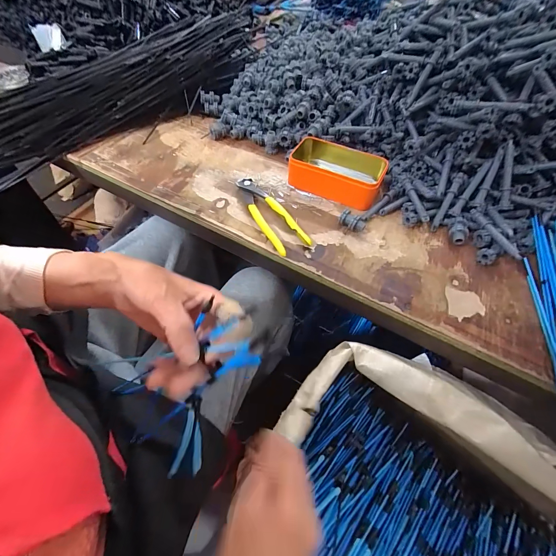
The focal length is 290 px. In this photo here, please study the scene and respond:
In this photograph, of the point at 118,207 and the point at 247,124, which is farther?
the point at 118,207

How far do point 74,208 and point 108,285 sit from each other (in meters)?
1.55

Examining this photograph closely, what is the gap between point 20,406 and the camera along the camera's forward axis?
7.77 inches

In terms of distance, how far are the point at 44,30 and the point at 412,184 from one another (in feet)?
3.08

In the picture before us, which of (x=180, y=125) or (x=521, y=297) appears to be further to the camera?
(x=180, y=125)

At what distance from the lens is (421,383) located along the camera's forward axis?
34.1 centimetres

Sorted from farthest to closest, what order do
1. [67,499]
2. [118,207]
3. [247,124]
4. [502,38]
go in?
[118,207], [247,124], [502,38], [67,499]

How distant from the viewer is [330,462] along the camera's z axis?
0.40m

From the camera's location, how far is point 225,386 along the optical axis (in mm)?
404

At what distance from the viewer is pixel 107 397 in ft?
1.19

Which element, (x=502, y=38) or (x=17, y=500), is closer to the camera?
(x=17, y=500)

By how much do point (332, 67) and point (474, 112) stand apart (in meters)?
0.27

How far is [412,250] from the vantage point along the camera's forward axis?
403 millimetres

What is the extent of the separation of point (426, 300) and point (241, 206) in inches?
11.55

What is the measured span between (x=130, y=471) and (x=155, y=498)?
1.81 inches

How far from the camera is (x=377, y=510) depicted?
374 mm

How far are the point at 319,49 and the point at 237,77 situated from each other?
0.17m

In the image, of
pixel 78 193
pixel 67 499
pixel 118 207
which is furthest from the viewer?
pixel 78 193

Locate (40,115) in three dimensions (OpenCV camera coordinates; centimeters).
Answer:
(-42.5, -29.1, 51.1)

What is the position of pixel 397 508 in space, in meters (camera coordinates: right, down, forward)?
(0.156, 0.301, 0.372)

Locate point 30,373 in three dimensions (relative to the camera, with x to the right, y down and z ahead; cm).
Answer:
(-19.4, 7.5, 22.4)

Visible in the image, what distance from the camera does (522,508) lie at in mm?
394

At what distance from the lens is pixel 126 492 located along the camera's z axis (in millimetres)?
331
